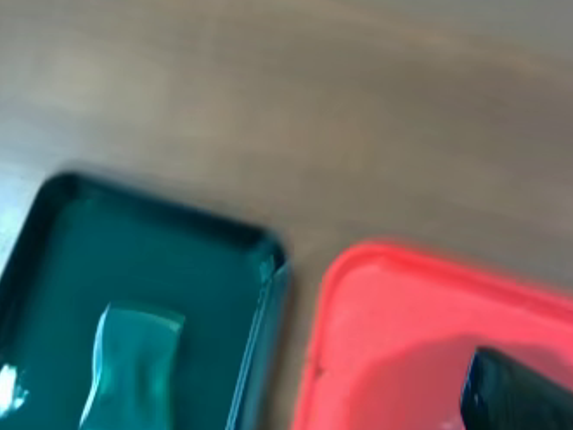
The surface at column 317, row 260 appears at a camera distance of 45 cm.
From where the picture was taken, the pale green sponge near column 134, row 380 is about 38 cm away.
In this image, the depth of the dark green tray near column 47, row 283 is roughly 39 cm.
The distance between the lens and the surface at column 329, row 7 is 54 cm.
From where the picture was taken, the surface at column 218, row 330 is about 41 cm away.
The surface at column 454, row 394 lies at roughly 43 cm from the camera.
